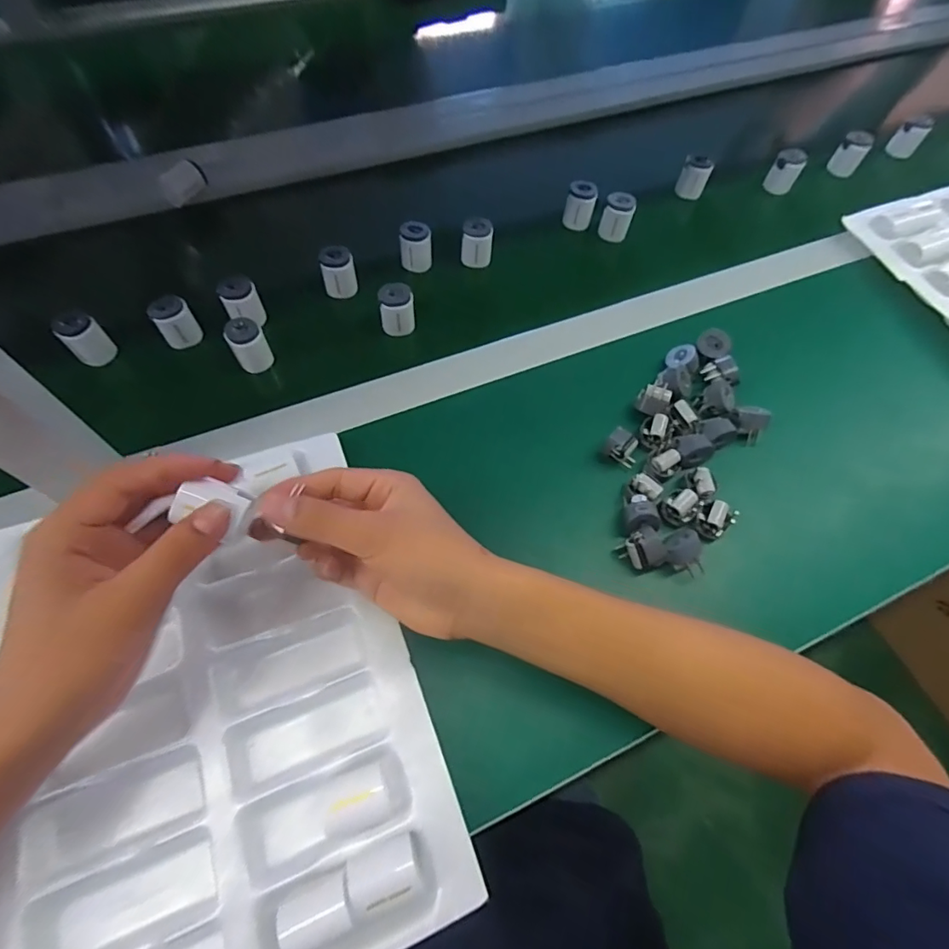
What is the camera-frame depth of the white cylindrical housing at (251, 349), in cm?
44.9
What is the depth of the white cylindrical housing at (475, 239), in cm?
52.6
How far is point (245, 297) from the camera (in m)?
0.452
